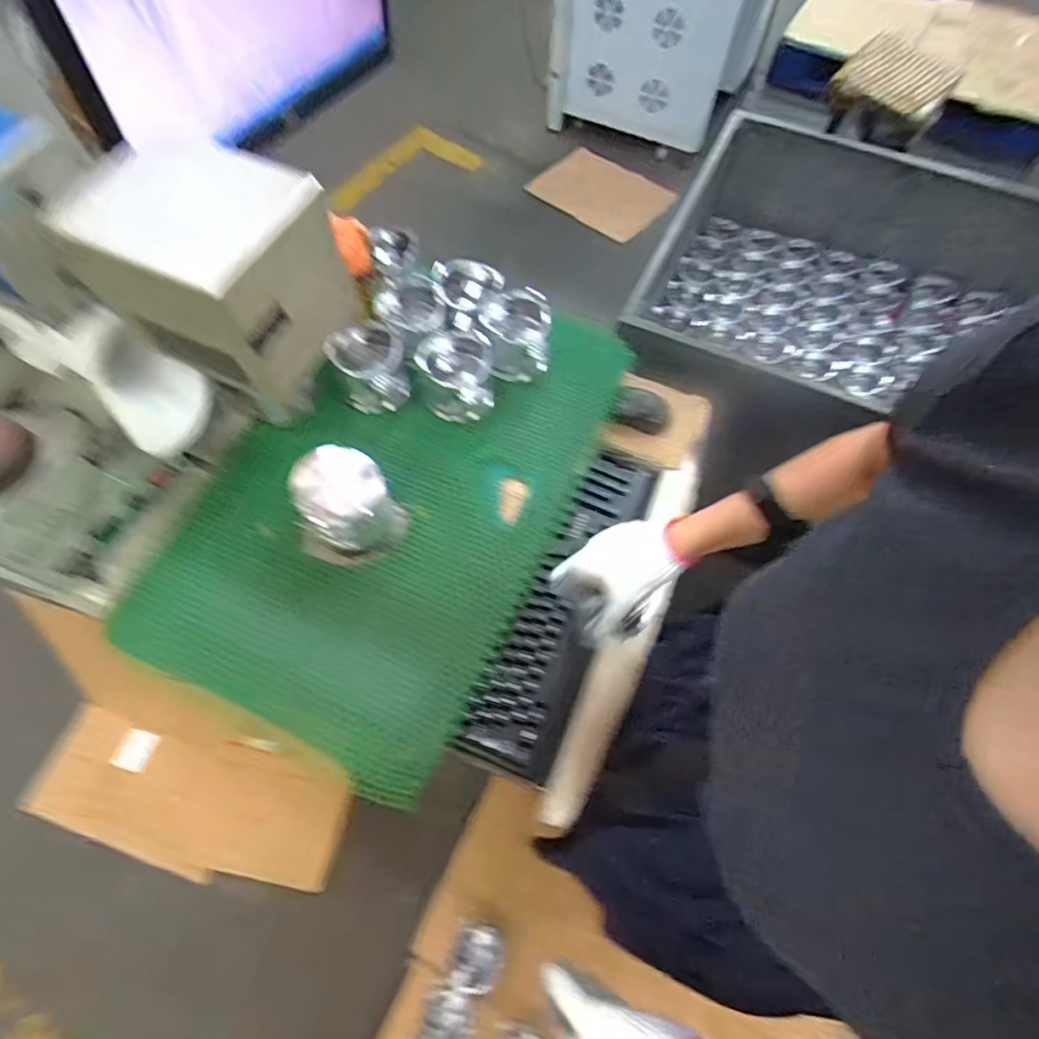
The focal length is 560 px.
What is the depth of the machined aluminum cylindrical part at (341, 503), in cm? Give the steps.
Edge pixels: (314, 447), (380, 555)
Physical span ≈ 14.4 cm
Span in pixels = √((380 - 314)² + (555 - 447)²) = 127 px
Depth = focal length × physical span / span in pixels = 560 × 14.4 / 127 = 63.5 cm
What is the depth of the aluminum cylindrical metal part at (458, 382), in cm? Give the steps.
Edge pixels: (454, 331), (454, 422)
Physical span ≈ 12.4 cm
Span in pixels = 422 - 331 = 91 px
Depth = focal length × physical span / span in pixels = 560 × 12.4 / 91 = 76.3 cm
